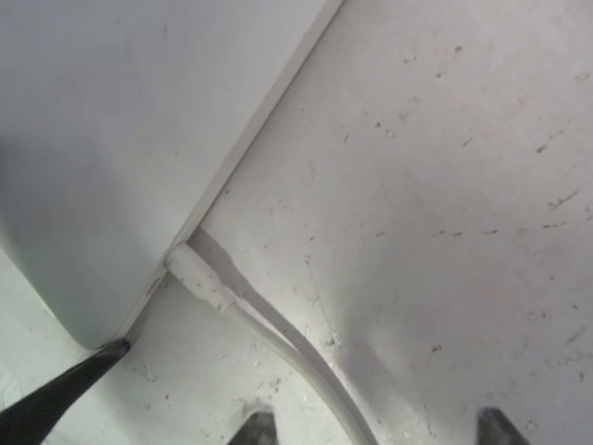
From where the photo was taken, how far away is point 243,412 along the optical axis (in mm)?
141

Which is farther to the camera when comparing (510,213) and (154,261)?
(154,261)

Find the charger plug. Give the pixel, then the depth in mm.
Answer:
(197,274), 144 mm

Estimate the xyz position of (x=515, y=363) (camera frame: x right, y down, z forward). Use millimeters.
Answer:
(66, 40, 98)

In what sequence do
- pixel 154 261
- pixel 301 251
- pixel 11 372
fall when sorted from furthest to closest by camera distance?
pixel 11 372 → pixel 154 261 → pixel 301 251

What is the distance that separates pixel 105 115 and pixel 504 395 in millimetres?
164

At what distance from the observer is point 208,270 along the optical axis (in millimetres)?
144

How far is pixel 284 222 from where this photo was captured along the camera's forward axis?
0.130 metres

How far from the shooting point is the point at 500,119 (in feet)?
0.321

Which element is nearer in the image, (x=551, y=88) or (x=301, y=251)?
(x=551, y=88)

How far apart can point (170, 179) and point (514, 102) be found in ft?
0.389

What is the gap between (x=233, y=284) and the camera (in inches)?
5.52

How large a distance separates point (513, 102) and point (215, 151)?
0.324 feet

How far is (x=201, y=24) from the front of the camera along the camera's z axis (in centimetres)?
13.1

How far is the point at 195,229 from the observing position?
0.145m

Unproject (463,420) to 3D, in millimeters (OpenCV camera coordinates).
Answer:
(53, 58, 105)

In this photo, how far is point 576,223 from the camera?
0.090 metres

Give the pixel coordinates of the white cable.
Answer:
[365, 439]

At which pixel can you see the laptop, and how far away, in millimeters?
(58,49), 156 millimeters

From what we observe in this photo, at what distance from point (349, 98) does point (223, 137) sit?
4.5cm
